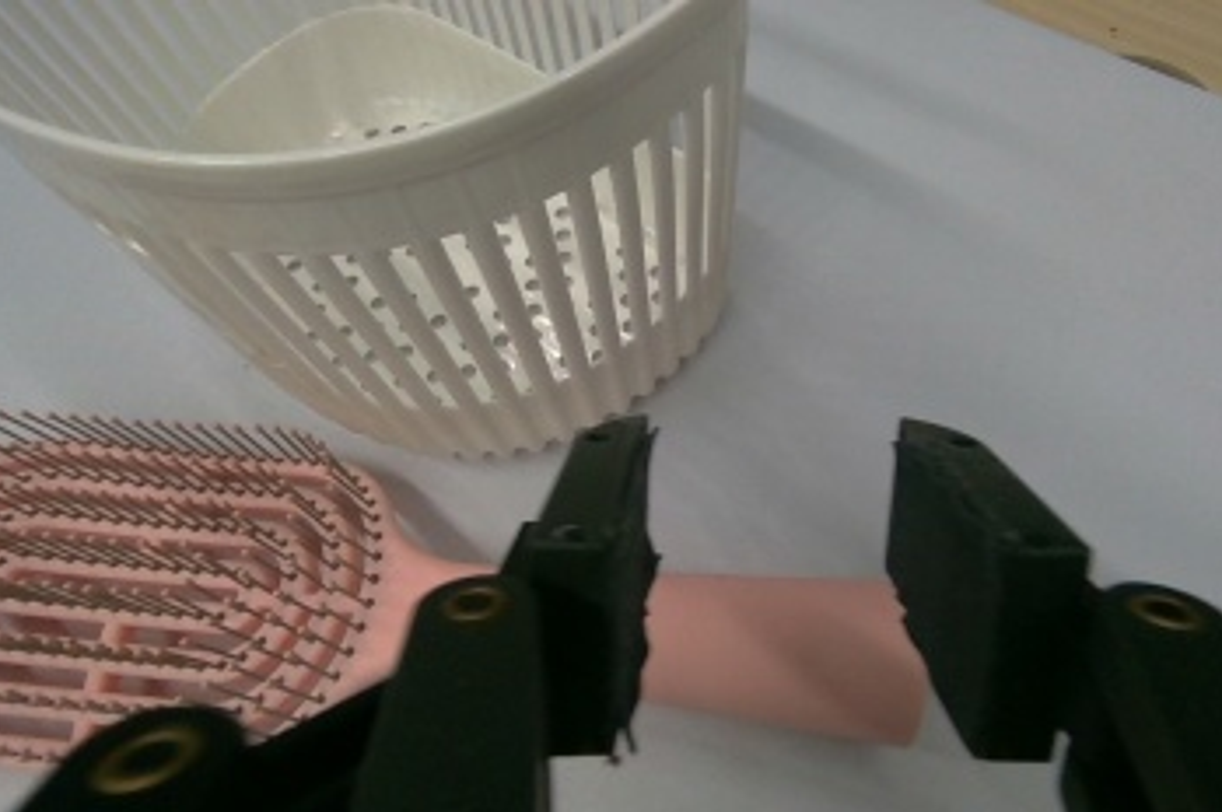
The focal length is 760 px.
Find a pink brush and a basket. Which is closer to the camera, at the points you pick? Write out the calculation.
Pink brush: at (187, 568), depth: about 16.5 cm
Basket: at (414, 183), depth: about 10.2 cm
Depths: 10.2 < 16.5
Closer: basket
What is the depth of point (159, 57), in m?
0.189
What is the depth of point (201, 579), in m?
0.164
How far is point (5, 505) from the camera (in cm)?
17.1
